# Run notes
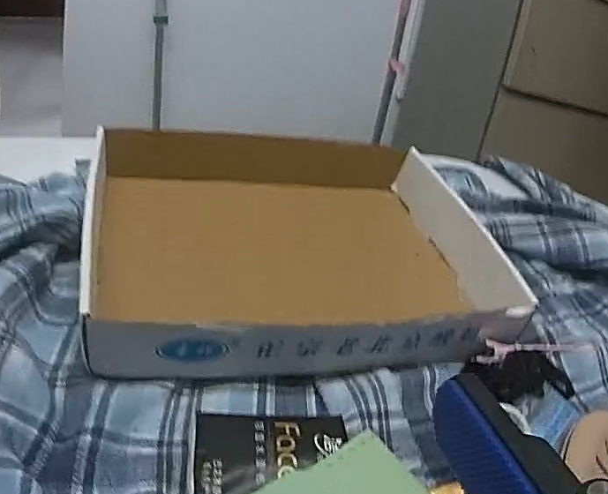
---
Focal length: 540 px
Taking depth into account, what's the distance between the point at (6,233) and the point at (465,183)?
Around 0.42 meters.
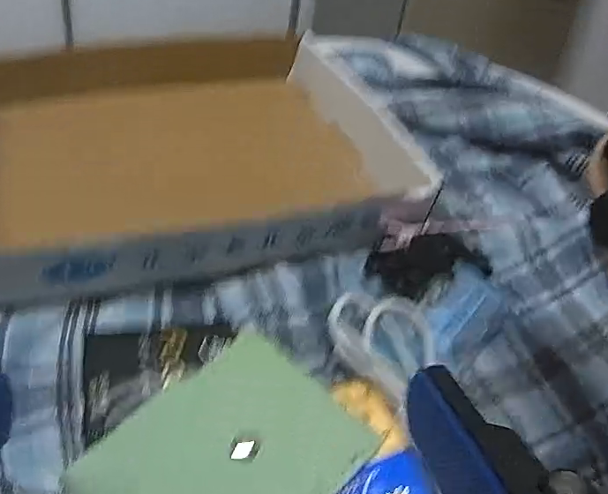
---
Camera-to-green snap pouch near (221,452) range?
Its depth is about 0.18 meters.
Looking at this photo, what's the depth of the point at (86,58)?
The depth is 0.33 meters.
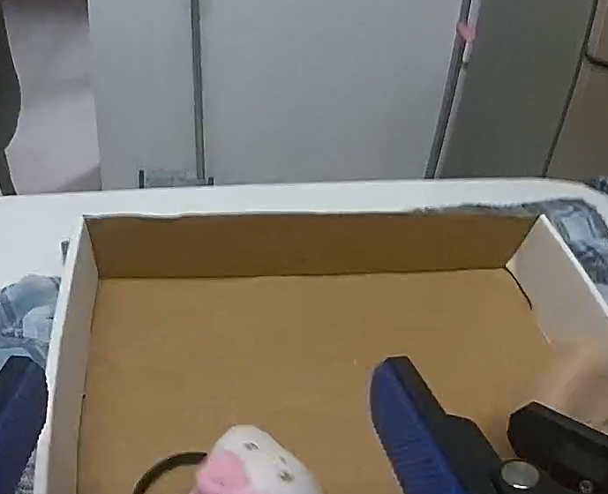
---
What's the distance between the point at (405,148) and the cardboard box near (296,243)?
It's about 1.30 meters.
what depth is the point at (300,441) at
Its depth is about 0.21 meters.
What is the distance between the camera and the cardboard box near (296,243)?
0.26 meters from the camera.
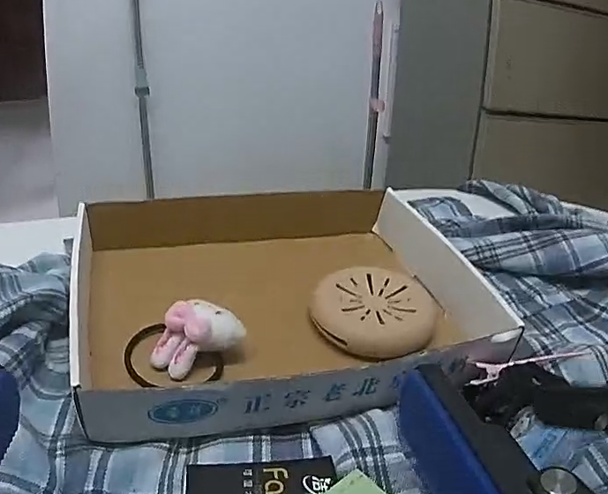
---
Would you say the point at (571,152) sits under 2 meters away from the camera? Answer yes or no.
Yes.
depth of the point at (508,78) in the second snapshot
The point at (508,78) in the second snapshot sits about 0.54 meters away.
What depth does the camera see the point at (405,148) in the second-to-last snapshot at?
Roughly 1.50 meters from the viewpoint.
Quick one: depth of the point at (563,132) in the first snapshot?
Depth: 1.13 meters.
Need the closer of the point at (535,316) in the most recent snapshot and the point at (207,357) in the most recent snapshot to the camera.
The point at (207,357) in the most recent snapshot, it seems.
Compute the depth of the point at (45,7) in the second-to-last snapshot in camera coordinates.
Close to 2.99 meters.
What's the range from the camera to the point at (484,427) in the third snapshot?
0.22 meters, roughly.
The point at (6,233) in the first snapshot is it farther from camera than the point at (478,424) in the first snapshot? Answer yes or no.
Yes.
